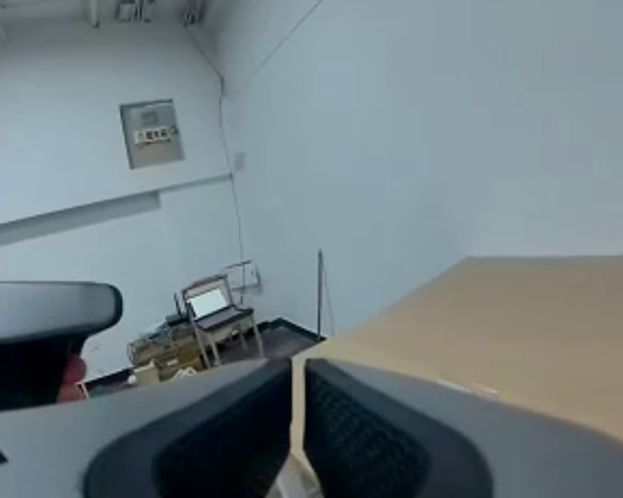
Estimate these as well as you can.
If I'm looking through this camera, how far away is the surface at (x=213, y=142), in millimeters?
2623

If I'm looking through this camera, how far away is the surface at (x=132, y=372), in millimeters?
2255

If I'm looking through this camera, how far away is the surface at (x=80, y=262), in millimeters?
2188

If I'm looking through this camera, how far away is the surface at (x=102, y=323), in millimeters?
147

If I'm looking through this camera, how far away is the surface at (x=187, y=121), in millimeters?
2493

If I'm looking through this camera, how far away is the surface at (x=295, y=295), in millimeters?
2558

